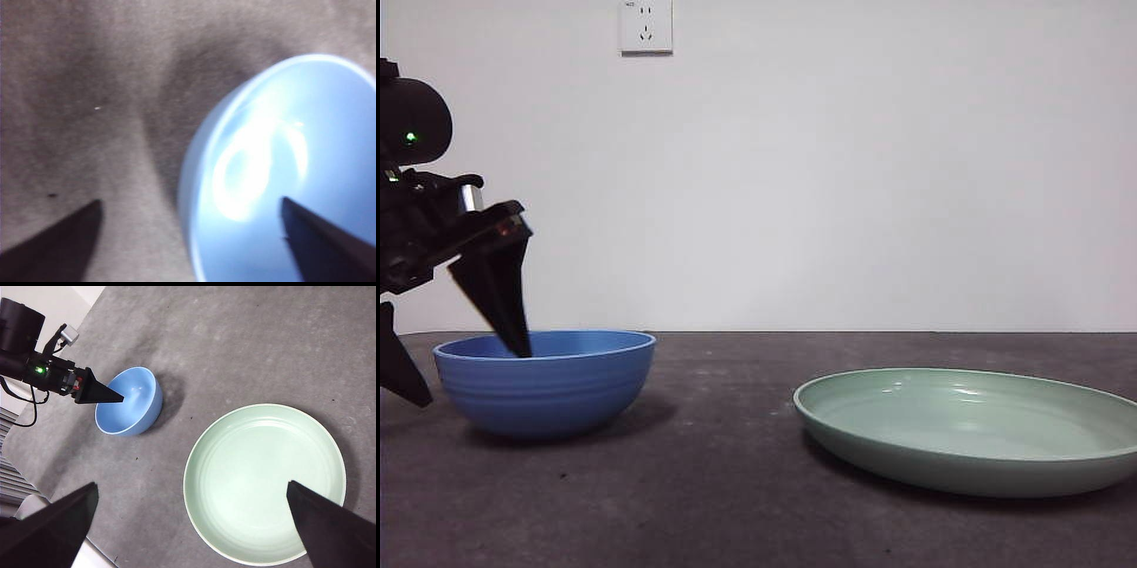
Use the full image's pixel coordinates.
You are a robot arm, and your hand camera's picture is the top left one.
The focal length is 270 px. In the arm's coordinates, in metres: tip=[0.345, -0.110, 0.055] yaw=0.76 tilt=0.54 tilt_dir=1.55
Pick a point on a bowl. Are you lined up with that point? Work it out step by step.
Bowl: pixel (305, 130)
Where the gripper would land: (171, 193)
Offset right in the image ≈ 0.084 m
Offset up in the image ≈ 0.037 m
Image right, in the arm's axes = (cos(yaw), sin(yaw)) = (cos(0.76), sin(0.76)) = (0.725, 0.689)
Image up, in the arm's axes = (-sin(yaw), cos(yaw)) = (-0.689, 0.725)
Move = offset right · image right + offset up · image up = 0.084 · (0.725, 0.689) + 0.037 · (-0.689, 0.725) = (0.035, 0.085) m
Goal = tip + move = (0.345, -0.110) + (0.035, 0.085) = (0.380, -0.025) m
Distance to move = √(0.035² + 0.085²) = 0.092 m
Lined up (within 0.02 m)? 0.092 ≥ 0.02, so no
